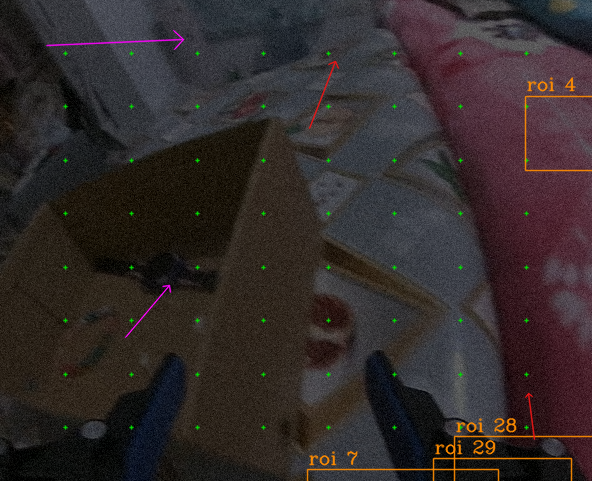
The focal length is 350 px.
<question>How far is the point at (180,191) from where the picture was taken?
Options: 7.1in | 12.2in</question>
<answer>12.2in</answer>
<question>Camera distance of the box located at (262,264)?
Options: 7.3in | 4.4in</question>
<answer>7.3in</answer>
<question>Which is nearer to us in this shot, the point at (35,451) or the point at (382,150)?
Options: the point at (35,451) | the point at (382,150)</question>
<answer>the point at (35,451)</answer>
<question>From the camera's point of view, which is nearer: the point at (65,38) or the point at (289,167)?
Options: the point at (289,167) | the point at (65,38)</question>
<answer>the point at (289,167)</answer>
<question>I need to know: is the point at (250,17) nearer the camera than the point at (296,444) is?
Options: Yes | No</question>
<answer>No</answer>
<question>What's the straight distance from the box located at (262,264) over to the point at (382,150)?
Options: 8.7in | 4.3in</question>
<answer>8.7in</answer>
